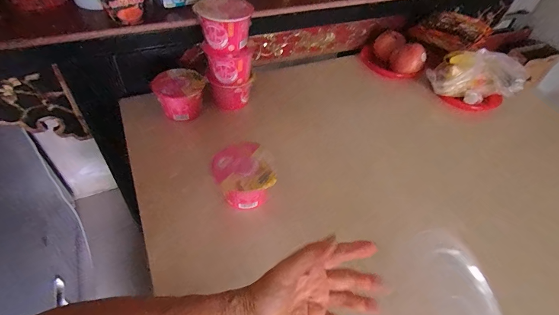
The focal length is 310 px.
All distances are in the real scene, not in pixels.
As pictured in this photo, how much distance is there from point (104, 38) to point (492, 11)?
1132mm

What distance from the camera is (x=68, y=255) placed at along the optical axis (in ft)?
4.19

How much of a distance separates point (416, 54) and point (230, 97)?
18.07 inches

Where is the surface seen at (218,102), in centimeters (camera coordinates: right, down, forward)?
(-12.5, -11.3, 64.6)

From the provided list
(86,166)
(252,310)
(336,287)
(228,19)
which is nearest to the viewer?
(252,310)

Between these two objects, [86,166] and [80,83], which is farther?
[86,166]

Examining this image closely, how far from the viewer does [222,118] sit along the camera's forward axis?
86.6 centimetres

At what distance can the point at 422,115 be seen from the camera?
33.24 inches

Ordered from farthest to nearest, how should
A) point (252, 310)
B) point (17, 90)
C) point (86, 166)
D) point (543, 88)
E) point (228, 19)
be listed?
1. point (543, 88)
2. point (86, 166)
3. point (17, 90)
4. point (228, 19)
5. point (252, 310)

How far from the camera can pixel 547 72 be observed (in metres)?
1.98

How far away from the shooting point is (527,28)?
6.512 ft

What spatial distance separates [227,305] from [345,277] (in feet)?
0.42

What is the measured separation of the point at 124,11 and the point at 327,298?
21.26 inches

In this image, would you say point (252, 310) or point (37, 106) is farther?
point (37, 106)

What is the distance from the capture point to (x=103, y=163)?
4.656 feet

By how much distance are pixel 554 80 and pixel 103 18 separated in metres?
2.63

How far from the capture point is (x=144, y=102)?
2.312 ft

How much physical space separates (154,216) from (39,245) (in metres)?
0.75

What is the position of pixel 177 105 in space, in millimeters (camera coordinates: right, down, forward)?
(-194, -99, 596)

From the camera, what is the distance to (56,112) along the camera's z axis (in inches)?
25.75

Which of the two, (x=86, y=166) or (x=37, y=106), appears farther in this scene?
(x=86, y=166)

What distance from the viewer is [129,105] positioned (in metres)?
0.69

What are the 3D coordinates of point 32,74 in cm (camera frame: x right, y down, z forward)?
(-44.7, -15.1, 57.1)
